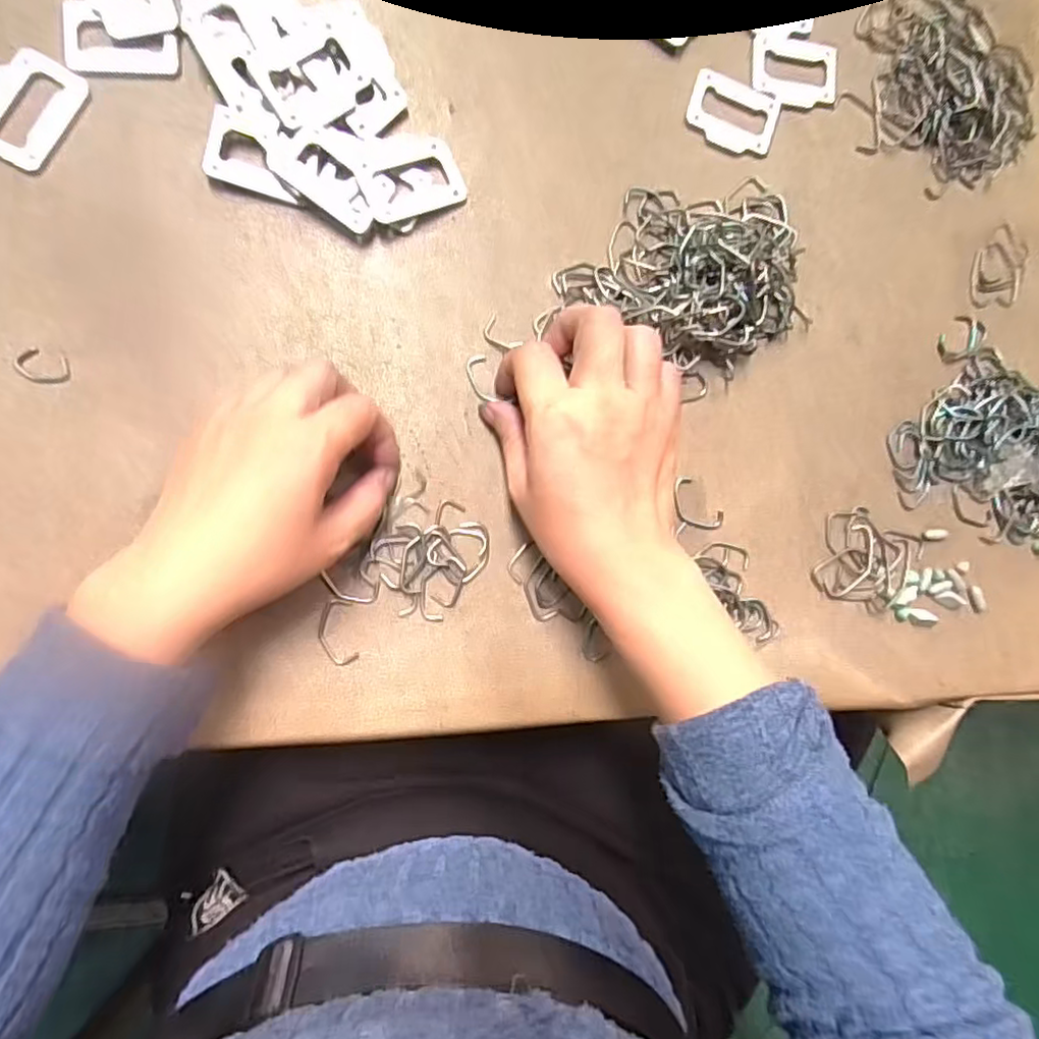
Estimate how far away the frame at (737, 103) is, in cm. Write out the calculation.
Edges: (689, 98), (773, 135)
True size ≈ 5.1 cm
Size in pixels = √((773 − 689)² + (135 − 98)²) = 92 px
Focal length ≈ 640 px
Depth = focal length × true size ÷ size in pixels = 640 × 5.1 ÷ 92 = 35.5 cm
